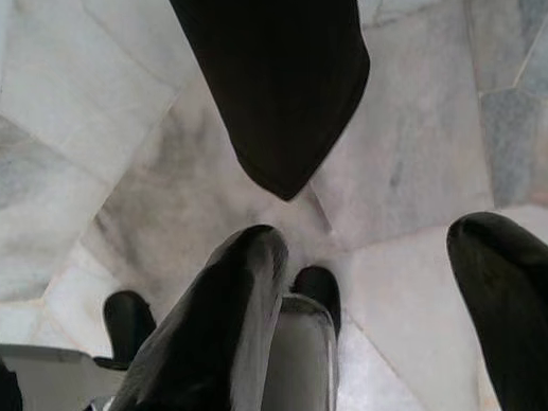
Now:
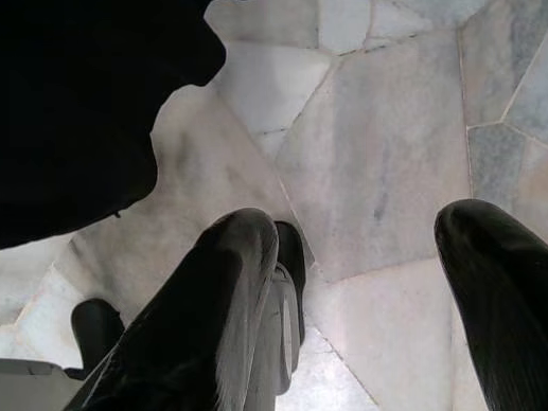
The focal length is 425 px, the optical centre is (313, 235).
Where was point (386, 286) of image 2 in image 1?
[404, 254]
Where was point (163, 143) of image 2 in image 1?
[183, 118]
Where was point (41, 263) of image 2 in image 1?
[68, 238]
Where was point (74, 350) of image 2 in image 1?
[100, 327]
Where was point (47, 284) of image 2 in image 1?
[72, 259]
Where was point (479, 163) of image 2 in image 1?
[494, 128]
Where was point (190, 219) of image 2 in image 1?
[210, 193]
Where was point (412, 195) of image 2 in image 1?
[428, 162]
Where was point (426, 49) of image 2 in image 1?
[436, 20]
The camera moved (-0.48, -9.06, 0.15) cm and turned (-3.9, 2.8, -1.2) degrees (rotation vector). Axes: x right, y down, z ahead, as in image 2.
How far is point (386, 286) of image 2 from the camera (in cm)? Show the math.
Match in image 1: (404, 254)
Lens distortion: small
Corrected for the turn = (404, 254) rotated by (3.9, -2.8, 1.2) degrees = (382, 227)
Shift in y = 227 - 286 = -59 px
Pixels from centre = 227 - 235 = -8 px
Depth = (focal length * move down - pixels from centre * move ahead) / shift = (425 * (-9.06) - (-8) * 0.15) / (-59) = (-3850.5 - (-1.2)) / (-59) = -3849.3 / (-59) = 65.2 cm
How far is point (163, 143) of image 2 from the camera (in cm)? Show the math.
Match in image 1: (183, 118)
Lens distortion: small
Corrected for the turn = (183, 118) rotated by (3.9, -2.8, 1.2) degrees = (160, 81)
Shift in y = 81 - 143 = -62 px
Pixels from centre = 81 - 235 = -154 px
Depth = (focal length * move down - pixels from centre * move ahead) / shift = (425 * (-9.06) - (-154) * 0.15) / (-62) = (-3850.5 - (-23.1)) / (-62) = -3827.4 / (-62) = 61.7 cm
